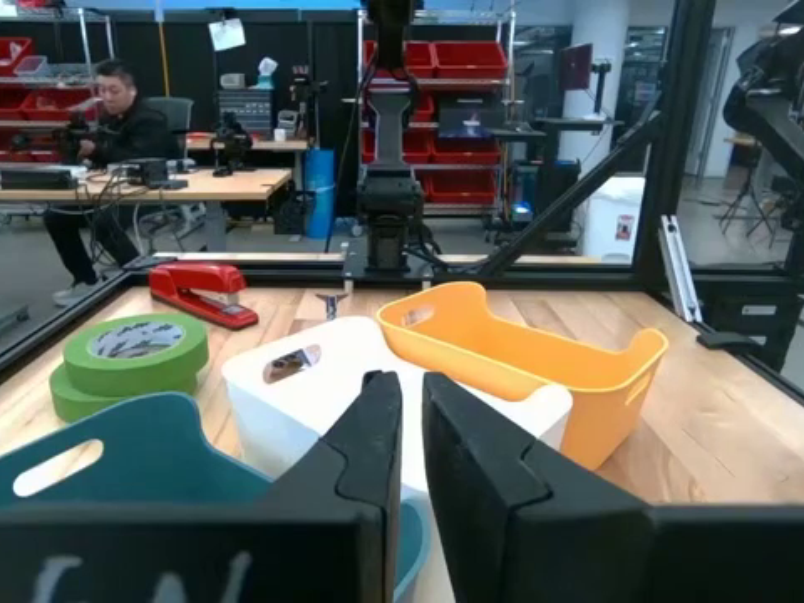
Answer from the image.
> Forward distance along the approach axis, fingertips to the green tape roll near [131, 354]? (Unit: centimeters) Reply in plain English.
Along the tool axis, the green tape roll near [131, 354] sits beyond the tool tip by 31.6 centimeters.
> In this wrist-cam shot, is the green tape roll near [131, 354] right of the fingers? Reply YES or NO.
NO.
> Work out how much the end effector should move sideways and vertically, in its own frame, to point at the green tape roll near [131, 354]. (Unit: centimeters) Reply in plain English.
To center the green tape roll near [131, 354] on the tool axis, the gripper moves 20.7 centimeters left and 13.7 centimeters down.
